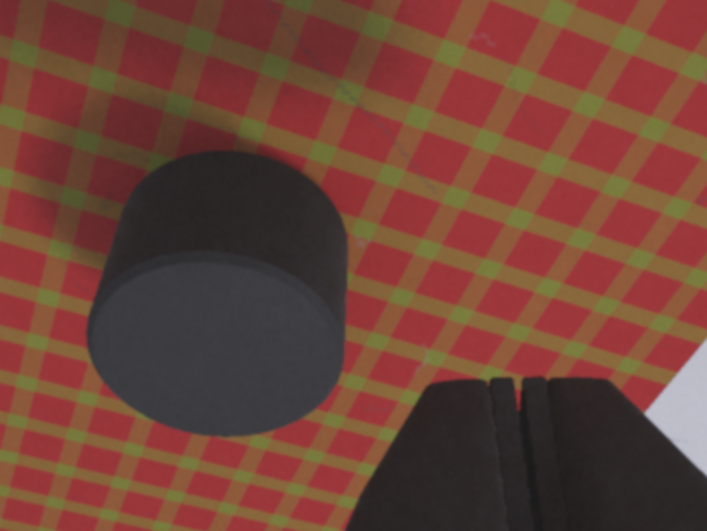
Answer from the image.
What depth would a depth sensor at the camera report for the cylinder at [223, 296]? 4.2 inches.
How far back from the lens is the spot at pixel [301, 346]? 4.3 inches.
As seen in the photo, which lies farther from the camera: the spot at pixel [222, 130] or the spot at pixel [695, 459]? The spot at pixel [695, 459].
Is the spot at pixel [579, 225] or is the spot at pixel [268, 471] the farther one from the camera? The spot at pixel [268, 471].
what is distance of the spot at pixel [87, 73] to the camera 4.4 inches.
Estimate depth: the spot at pixel [526, 52]. 4.3 inches.
If you stretched a string from the spot at pixel [222, 130] straight to the spot at pixel [87, 73], how long would it be? 0.6 inches.
